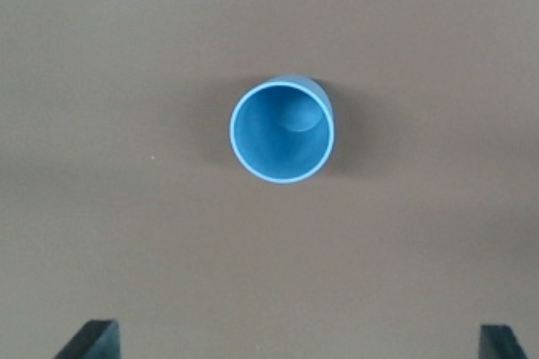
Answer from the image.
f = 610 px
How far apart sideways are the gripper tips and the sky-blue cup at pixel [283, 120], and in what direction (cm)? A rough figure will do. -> left by 4 cm
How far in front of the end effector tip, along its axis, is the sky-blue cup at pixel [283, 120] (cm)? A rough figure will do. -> 41 cm
